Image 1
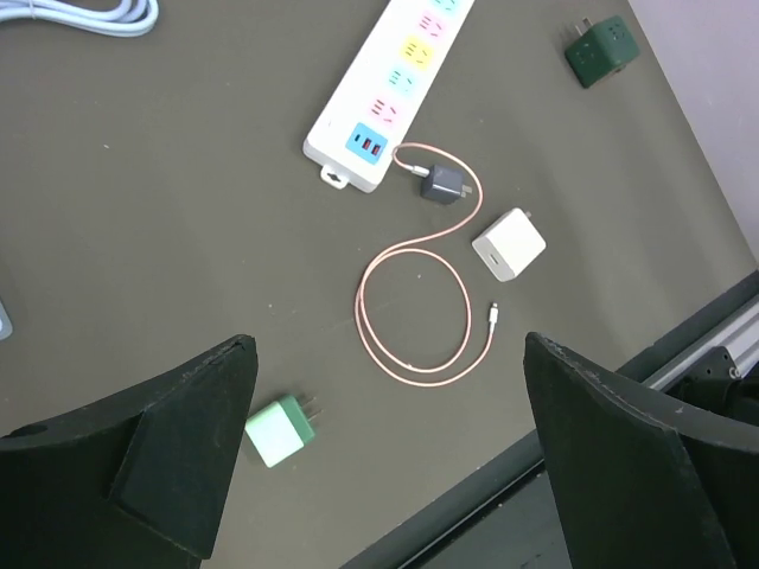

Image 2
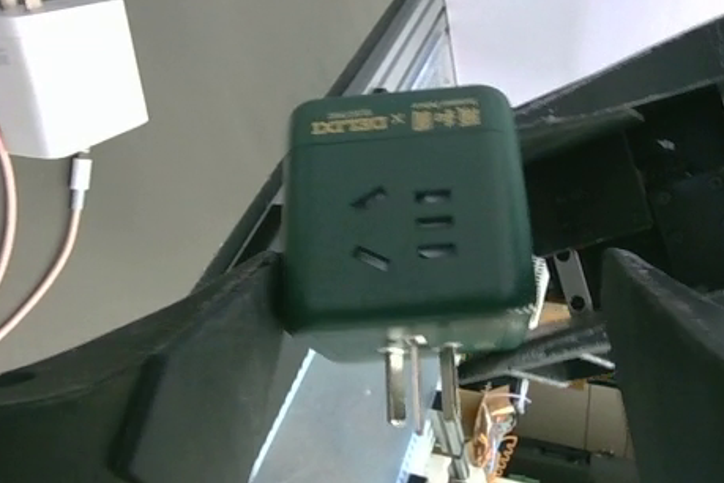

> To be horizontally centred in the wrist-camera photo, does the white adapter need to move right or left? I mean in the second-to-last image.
Left
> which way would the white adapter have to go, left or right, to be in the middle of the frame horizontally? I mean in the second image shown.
Right
